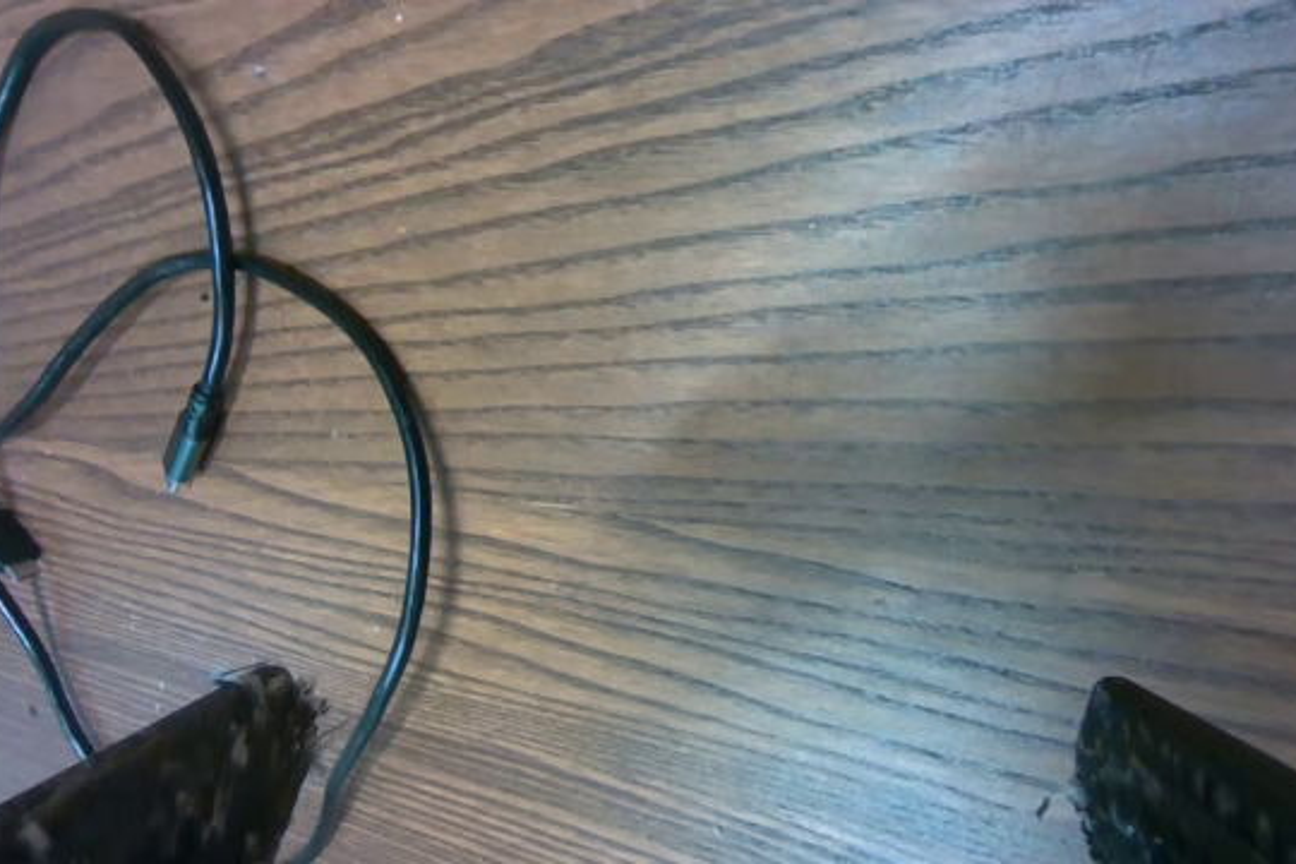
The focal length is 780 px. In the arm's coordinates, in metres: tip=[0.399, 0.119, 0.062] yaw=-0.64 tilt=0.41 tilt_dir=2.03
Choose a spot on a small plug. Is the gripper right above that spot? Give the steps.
Small plug: pixel (198, 423)
Going straight down, the gripper lands at: (833, 522)
Gap right in the image: about -0.182 m
Gap up in the image: about 0.004 m
Image right, in the arm's axes = (cos(yaw), sin(yaw)) = (cos(-0.64), sin(-0.64)) = (0.802, -0.597)
Image up, in the arm's axes = (-sin(yaw), cos(yaw)) = (0.597, 0.802)
Move = gap right * image right + gap up * image up = -0.182 * (0.802, -0.597) + 0.004 * (0.597, 0.802) = (-0.144, 0.112) m
Goal = tip + move = (0.399, 0.119) + (-0.144, 0.112) = (0.255, 0.231) m
Distance to move = sqrt((-0.144)^2 + 0.112^2) = 0.182 m
Lined up (within 0.02 m)? 0.182 >= 0.02, so no
